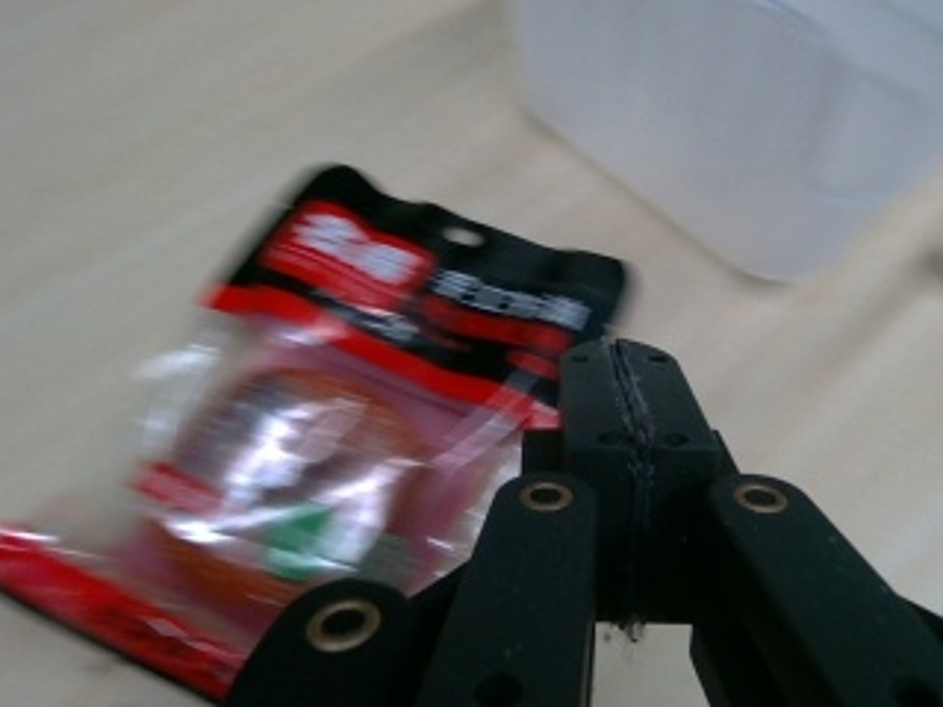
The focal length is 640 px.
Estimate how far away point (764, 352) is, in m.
0.195
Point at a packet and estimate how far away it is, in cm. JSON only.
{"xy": [360, 381], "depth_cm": 18.5}
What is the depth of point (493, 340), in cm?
18.9
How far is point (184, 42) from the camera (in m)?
0.260
